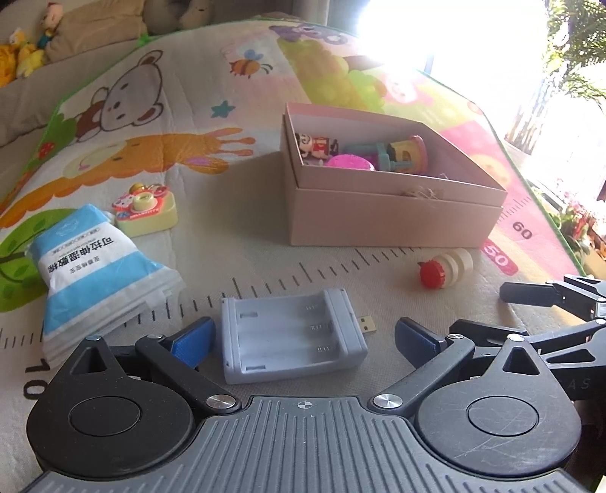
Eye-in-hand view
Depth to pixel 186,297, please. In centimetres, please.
Pixel 186,297 sits 17.2 cm from the camera.
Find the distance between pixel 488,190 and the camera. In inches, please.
The estimated depth of pixel 488,190 from the camera is 8.1 in.
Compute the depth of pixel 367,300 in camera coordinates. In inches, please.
In camera coordinates, pixel 367,300 has a depth of 7.4 in.
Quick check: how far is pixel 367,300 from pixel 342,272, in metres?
The estimated distance from pixel 342,272 to pixel 367,300 is 0.029 m.
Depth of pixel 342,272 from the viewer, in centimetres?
From where the picture was taken, pixel 342,272 is about 20.6 cm away.
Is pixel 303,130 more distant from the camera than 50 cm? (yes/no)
no
